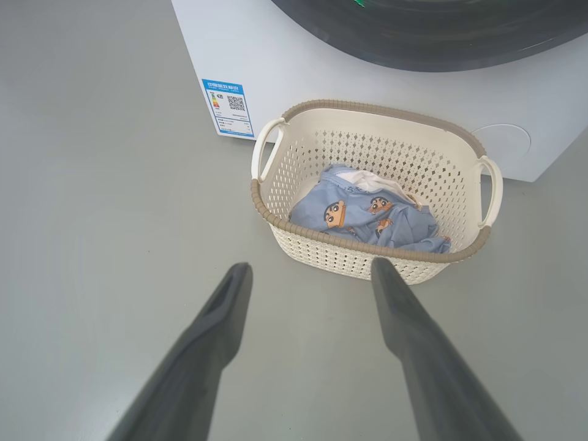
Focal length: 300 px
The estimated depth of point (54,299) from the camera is 0.444 metres.
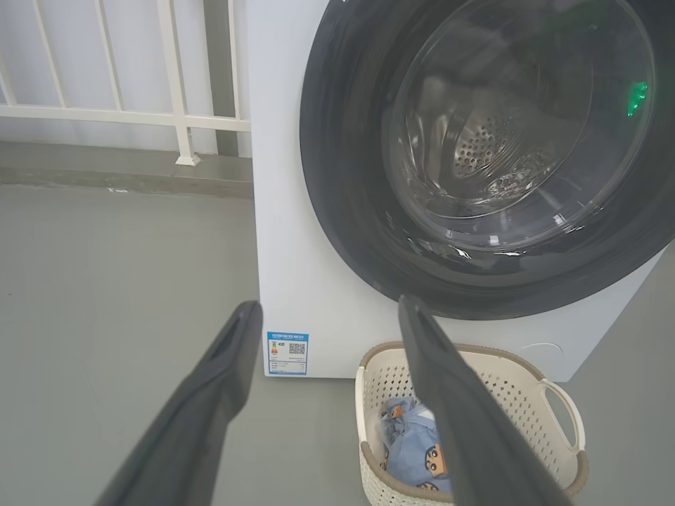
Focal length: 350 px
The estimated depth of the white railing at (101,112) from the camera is 0.919 metres.
